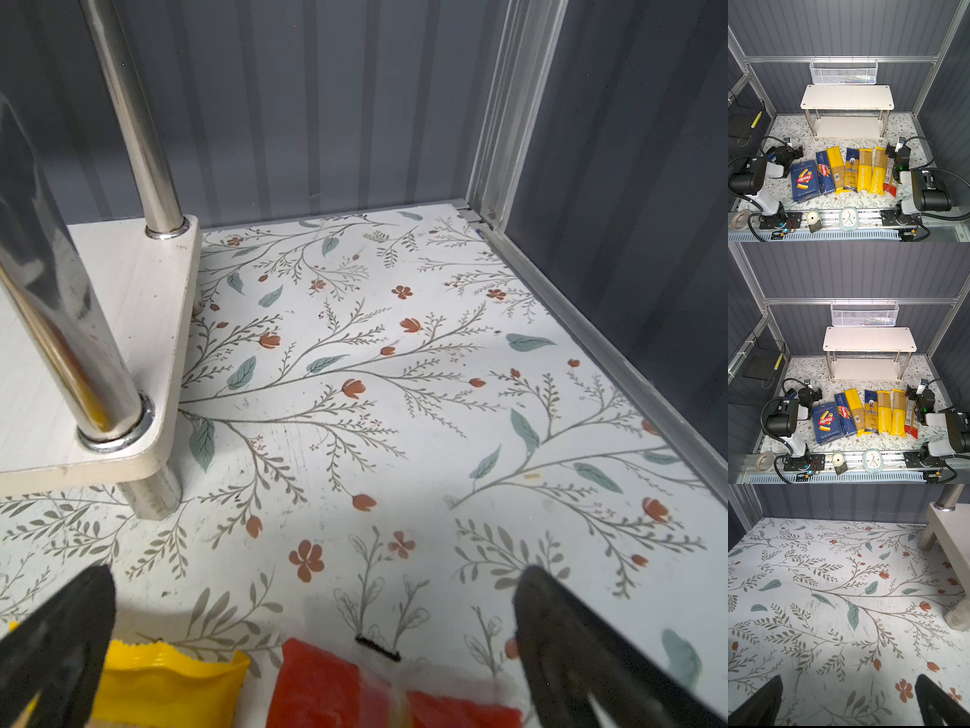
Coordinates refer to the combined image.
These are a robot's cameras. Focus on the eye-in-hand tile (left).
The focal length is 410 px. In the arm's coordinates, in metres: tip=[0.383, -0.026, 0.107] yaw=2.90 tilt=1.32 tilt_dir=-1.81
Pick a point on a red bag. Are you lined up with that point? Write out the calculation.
Red bag: at (320, 687)
Going straight down, the gripper lands at: (313, 676)
Error right in the image ≈ 0.002 m
Error up in the image ≈ -0.004 m
Image right, in the arm's axes = (cos(yaw), sin(yaw)) = (cos(2.90), sin(2.90)) = (-0.971, 0.239)
Image up, in the arm's axes = (-sin(yaw), cos(yaw)) = (-0.239, -0.971)
Move = error right × image right + error up × image up = 0.002 × (-0.971, 0.239) + (-0.004) × (-0.239, -0.971) = (-0.001, 0.004) m
Target = tip + move = (0.383, -0.026) + (-0.001, 0.004) = (0.382, -0.022) m
Distance to move = √((-0.001)² + 0.004²) = 0.004 m
Lined up (within 0.02 m)? 0.004 < 0.02, so yes
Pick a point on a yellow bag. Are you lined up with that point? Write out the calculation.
Yellow bag: at (174, 681)
Going straight down, the gripper lands at: (313, 676)
Error right in the image ≈ -0.049 m
Error up in the image ≈ 0.000 m
Image right, in the arm's axes = (cos(yaw), sin(yaw)) = (cos(2.90), sin(2.90)) = (-0.971, 0.239)
Image up, in the arm's axes = (-sin(yaw), cos(yaw)) = (-0.239, -0.971)
Move = error right × image right + error up × image up = -0.049 × (-0.971, 0.239) + 0.000 × (-0.239, -0.971) = (0.048, -0.012) m
Target = tip + move = (0.383, -0.026) + (0.048, -0.012) = (0.431, -0.038) m
Distance to move = √(0.048² + (-0.012)²) = 0.049 m
Lined up (within 0.02 m)? 0.049 ≥ 0.02, so no
